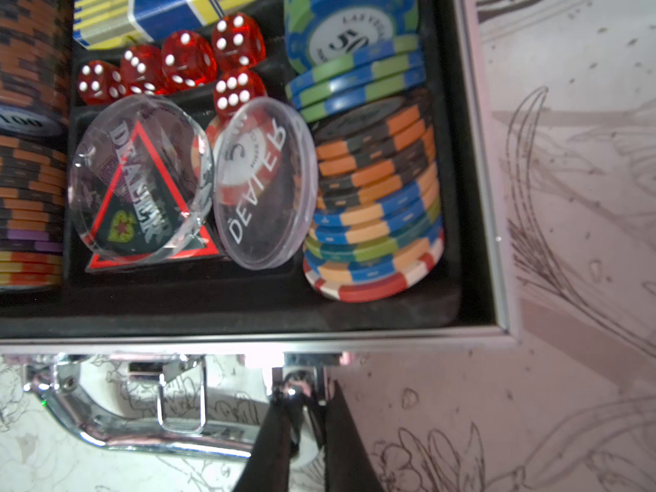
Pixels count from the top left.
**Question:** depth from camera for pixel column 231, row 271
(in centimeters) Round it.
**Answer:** 10 centimeters

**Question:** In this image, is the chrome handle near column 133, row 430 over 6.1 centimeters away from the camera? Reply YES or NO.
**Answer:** YES

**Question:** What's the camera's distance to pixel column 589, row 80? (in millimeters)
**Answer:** 99 millimeters

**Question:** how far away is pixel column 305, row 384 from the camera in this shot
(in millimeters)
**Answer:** 80 millimeters

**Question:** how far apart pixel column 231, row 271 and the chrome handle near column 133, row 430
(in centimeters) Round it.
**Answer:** 7 centimeters

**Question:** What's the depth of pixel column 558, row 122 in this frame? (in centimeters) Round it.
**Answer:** 10 centimeters

